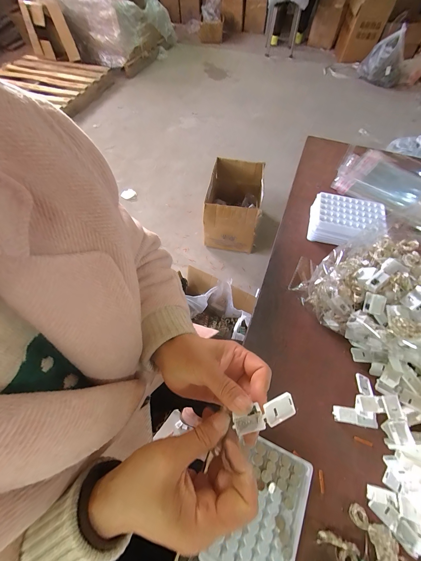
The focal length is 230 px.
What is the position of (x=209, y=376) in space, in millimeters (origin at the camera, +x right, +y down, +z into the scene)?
(-1, 91, 220)

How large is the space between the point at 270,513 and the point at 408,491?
157 mm

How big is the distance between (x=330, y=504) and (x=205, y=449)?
205 mm

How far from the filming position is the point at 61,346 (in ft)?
0.637

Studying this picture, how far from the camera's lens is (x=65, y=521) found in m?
0.174

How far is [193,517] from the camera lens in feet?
0.527

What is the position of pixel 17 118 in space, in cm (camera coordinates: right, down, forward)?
(-14.9, -12.6, 18.0)

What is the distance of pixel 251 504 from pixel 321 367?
0.226m

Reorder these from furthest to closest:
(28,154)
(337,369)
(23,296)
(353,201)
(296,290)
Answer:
1. (353,201)
2. (296,290)
3. (337,369)
4. (28,154)
5. (23,296)

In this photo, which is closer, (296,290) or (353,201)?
(296,290)

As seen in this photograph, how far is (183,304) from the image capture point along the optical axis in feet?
1.044

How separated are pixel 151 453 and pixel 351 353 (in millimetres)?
312

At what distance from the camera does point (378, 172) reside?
1.792ft

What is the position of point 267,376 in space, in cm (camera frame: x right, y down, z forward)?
(5.6, 9.4, 22.8)

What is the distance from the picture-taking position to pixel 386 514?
0.264 meters

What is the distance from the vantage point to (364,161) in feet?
1.761

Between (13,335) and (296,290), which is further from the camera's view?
(296,290)

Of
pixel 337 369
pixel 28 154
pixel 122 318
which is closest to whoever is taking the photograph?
pixel 28 154

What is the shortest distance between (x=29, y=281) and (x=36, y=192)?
0.082 m

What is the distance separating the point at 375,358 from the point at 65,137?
0.464 metres

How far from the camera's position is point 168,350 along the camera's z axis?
25.6 cm

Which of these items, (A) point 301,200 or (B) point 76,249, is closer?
(B) point 76,249

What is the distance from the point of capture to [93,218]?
8.60 inches
